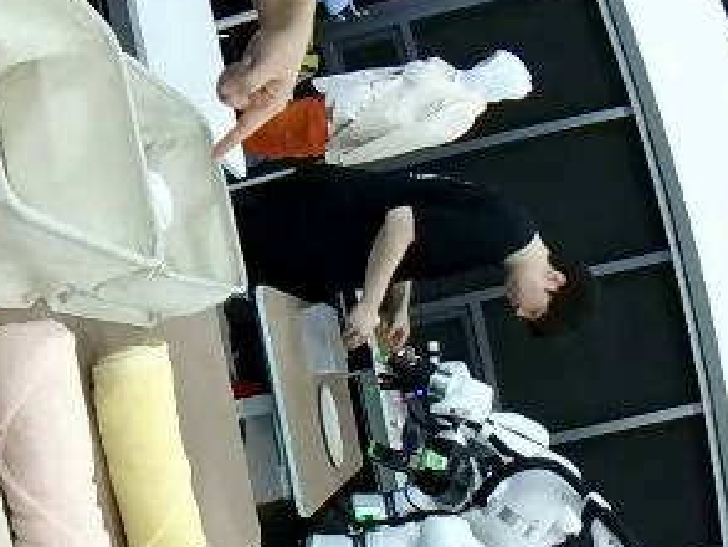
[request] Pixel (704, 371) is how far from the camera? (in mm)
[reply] 4093 mm
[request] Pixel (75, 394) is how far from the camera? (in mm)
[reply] 640 mm
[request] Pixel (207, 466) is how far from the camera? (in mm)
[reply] 1109 mm
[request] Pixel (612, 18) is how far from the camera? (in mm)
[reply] 4277 mm
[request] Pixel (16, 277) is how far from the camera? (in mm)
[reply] 627 mm
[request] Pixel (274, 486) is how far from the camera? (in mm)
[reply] 2251 mm
